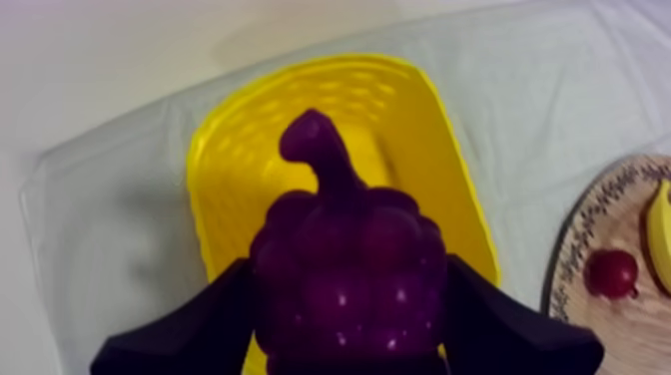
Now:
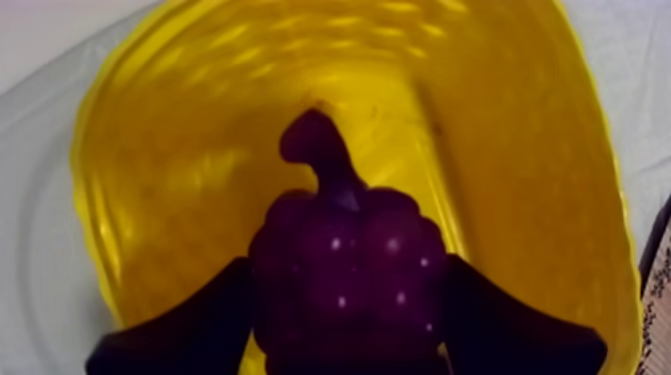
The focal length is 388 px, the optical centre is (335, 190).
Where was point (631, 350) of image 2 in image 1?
[493, 272]
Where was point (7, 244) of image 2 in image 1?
[85, 241]
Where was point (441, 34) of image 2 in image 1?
[383, 105]
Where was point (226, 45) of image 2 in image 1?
[264, 112]
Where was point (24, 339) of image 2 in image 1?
[88, 314]
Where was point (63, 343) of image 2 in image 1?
[124, 314]
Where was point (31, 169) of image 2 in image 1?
[113, 186]
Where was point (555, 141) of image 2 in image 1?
[440, 159]
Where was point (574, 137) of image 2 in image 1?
[446, 154]
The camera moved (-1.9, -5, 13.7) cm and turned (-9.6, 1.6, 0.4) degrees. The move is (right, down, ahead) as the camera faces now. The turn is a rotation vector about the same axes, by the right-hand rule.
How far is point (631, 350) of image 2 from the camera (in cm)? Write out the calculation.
Same point in image 1: (493, 272)
Lens distortion: too large to triangulate
Depth by eye ≈ 11.0 cm
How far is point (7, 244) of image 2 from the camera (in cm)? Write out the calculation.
Same point in image 1: (85, 241)
Lens distortion: too large to triangulate
Depth by eye ≈ 24.7 cm
